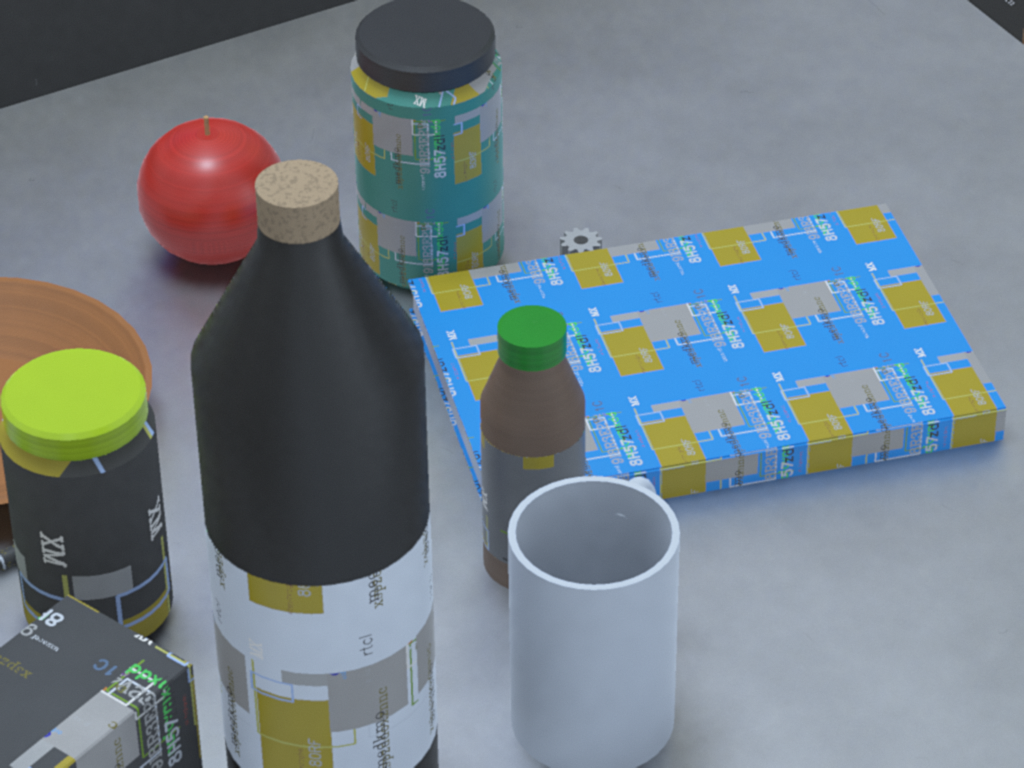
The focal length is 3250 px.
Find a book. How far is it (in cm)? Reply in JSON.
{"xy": [730, 351], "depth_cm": 156.4}
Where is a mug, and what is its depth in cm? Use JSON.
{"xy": [593, 635], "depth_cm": 132.0}
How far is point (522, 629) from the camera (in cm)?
134.0
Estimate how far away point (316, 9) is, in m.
1.990
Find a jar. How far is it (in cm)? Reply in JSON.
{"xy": [428, 139], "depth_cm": 157.0}
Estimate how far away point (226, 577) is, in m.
1.254
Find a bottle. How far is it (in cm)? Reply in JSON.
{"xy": [527, 423], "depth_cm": 140.0}
